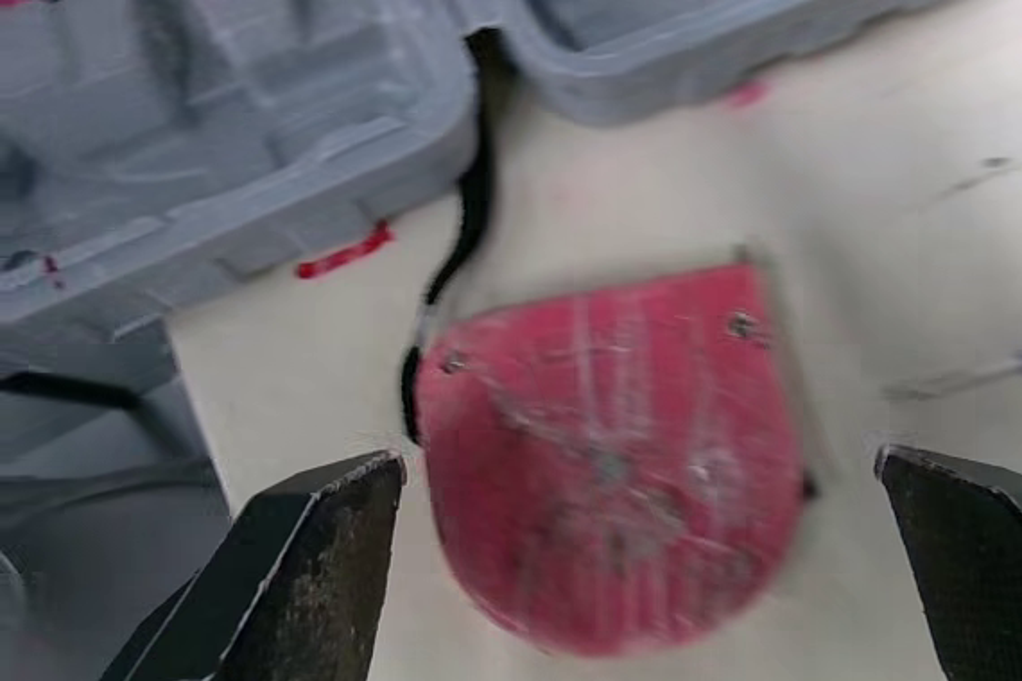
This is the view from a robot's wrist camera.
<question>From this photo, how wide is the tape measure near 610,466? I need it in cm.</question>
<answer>Just about 5.8 cm.</answer>
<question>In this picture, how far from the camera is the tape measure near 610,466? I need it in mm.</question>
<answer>Approximately 107 mm.</answer>
